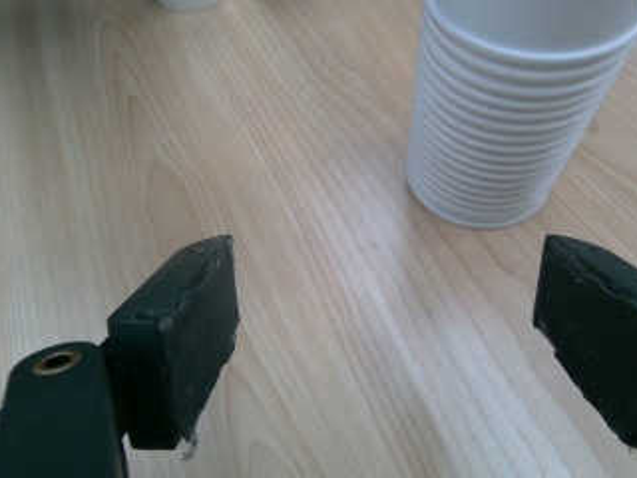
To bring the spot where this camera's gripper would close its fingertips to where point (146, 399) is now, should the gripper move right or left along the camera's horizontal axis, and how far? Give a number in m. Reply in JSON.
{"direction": "left", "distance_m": 0.044}

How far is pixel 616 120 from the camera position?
225mm

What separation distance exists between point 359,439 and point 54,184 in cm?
20.6

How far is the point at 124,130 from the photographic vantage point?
10.21 inches

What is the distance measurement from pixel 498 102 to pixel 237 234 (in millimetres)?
132

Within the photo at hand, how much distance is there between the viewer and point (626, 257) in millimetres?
185

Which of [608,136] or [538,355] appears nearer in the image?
[538,355]

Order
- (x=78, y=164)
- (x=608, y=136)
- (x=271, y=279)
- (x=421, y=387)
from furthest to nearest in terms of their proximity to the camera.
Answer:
1. (x=78, y=164)
2. (x=608, y=136)
3. (x=271, y=279)
4. (x=421, y=387)

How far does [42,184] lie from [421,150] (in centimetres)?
20.2

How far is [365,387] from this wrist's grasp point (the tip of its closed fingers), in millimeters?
78

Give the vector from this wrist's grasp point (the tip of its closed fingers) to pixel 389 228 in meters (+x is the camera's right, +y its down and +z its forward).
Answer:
(0.017, -0.014, 0.095)

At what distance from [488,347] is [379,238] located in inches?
2.71

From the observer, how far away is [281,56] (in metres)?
0.28

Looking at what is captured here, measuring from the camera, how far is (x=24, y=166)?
0.25m

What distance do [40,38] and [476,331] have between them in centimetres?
34.3

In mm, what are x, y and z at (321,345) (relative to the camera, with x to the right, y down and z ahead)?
(2, 45, 182)

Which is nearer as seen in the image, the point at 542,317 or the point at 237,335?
the point at 542,317

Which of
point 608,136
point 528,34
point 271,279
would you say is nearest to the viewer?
point 528,34

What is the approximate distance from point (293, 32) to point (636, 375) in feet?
0.93

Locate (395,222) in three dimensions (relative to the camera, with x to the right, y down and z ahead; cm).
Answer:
(3.7, -0.8, 20.8)

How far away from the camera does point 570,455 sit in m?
0.15

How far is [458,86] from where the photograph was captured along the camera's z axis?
14.3cm

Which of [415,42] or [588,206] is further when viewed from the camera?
[415,42]

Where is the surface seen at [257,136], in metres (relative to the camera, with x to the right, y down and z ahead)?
(-0.034, -0.058, 0.246)

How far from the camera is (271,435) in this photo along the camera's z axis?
16.7 centimetres

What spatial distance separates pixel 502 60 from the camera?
0.412 ft

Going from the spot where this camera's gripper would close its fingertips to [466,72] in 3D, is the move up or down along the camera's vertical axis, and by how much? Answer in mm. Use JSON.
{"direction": "up", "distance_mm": 62}
